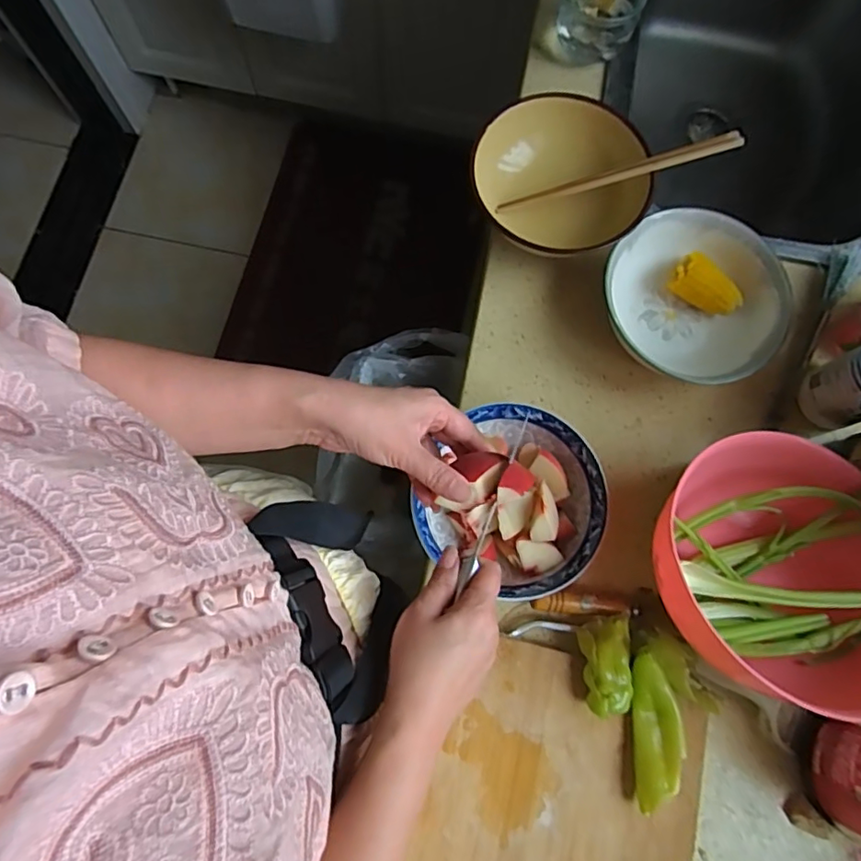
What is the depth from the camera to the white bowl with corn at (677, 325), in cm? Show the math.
Edges: (604, 297), (793, 297)
Real size across the line of sight: about 19.1 cm
Apparent size = 793 - 604 = 189 px
Focal length: about 560 px
Depth = focal length * real size / apparent size = 560 * 19.1 / 189 = 56.6 cm
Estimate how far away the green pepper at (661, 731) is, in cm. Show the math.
Edges: (643, 649), (650, 814)
Real size across the line of sight: about 13.8 cm
Apparent size = sqrt((650 - 643)^2 + (814 - 649)^2) = 165 px
Depth = focal length * real size / apparent size = 560 * 13.8 / 165 = 46.8 cm
